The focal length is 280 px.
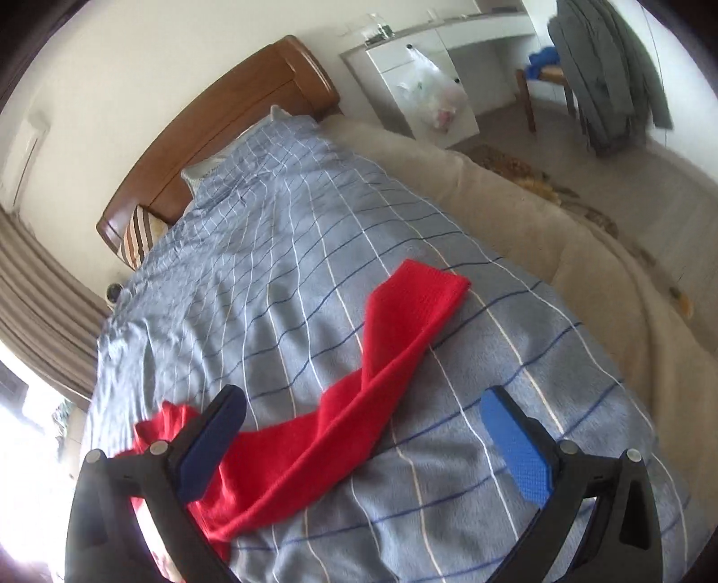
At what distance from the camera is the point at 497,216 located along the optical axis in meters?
0.292

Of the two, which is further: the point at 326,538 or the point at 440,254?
the point at 440,254

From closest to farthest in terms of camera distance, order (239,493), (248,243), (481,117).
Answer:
1. (239,493)
2. (248,243)
3. (481,117)

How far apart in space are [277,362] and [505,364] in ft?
0.743

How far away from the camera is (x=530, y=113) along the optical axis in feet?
3.465

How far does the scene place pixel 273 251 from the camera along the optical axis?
1.455ft

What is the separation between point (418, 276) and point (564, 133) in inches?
67.17

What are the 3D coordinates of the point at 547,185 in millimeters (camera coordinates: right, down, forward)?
(798, -531, 902)

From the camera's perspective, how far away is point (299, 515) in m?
0.174

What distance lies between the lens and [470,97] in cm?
143.3

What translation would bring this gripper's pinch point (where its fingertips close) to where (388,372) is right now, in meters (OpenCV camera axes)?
(0.016, 0.005, 0.046)

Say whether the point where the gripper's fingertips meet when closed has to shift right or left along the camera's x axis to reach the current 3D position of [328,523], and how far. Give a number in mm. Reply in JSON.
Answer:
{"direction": "left", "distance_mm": 26}

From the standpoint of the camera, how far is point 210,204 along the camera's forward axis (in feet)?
3.392

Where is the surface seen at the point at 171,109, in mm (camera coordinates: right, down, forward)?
(-1126, -1178, 1006)

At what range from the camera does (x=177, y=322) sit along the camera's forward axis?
53.6cm

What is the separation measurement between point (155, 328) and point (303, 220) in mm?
562

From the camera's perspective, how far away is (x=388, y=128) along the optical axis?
1465 mm

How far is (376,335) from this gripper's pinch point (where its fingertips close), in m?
0.074

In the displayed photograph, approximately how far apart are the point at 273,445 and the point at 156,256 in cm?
130.2

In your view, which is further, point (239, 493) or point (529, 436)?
point (239, 493)

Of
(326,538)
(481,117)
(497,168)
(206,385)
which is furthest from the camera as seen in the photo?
(481,117)

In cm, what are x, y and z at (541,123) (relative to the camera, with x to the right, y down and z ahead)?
(114.3, -117.6, 116.9)

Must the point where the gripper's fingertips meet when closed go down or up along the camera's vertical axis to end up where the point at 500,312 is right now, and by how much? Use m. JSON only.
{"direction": "up", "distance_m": 0.034}

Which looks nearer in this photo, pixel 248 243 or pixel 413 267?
pixel 413 267

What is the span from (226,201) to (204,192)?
343 millimetres

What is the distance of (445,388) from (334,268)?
173 millimetres

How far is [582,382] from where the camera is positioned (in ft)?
0.413
